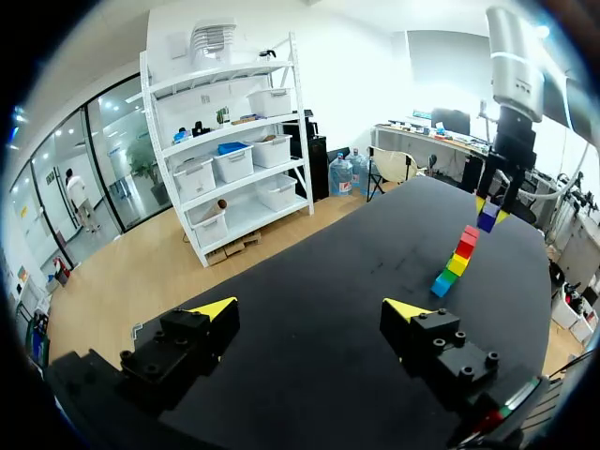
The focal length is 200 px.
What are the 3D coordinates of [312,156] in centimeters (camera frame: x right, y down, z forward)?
(3.7, -69.4, 178.8)

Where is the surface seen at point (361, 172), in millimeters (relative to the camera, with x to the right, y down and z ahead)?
(568, -608, 2024)

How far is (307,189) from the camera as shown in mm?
1783

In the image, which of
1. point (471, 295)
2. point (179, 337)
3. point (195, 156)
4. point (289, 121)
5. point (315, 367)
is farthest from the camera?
point (289, 121)

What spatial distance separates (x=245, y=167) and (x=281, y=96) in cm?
60.6

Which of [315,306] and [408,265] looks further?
[408,265]

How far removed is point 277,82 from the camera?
153.4cm

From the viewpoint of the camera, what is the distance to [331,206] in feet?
6.51

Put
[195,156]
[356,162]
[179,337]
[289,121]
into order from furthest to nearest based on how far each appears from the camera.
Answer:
[356,162], [289,121], [195,156], [179,337]

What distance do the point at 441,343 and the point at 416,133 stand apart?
8.641 feet

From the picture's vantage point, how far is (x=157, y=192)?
2.24 metres

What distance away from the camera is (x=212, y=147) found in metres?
1.46

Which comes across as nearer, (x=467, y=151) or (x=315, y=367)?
(x=315, y=367)

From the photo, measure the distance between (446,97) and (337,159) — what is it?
2.34 m

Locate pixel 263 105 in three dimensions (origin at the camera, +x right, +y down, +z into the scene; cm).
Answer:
(-32.3, -89.0, 119.5)

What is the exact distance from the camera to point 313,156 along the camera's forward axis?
179.4 cm

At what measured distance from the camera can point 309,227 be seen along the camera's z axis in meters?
1.74

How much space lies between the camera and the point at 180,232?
73.64 inches

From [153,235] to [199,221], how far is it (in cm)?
119.8

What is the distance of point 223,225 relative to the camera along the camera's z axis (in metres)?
1.41

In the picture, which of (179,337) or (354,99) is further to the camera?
(354,99)

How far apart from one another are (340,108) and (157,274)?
2.70 m

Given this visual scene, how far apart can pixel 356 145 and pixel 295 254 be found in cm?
246.9
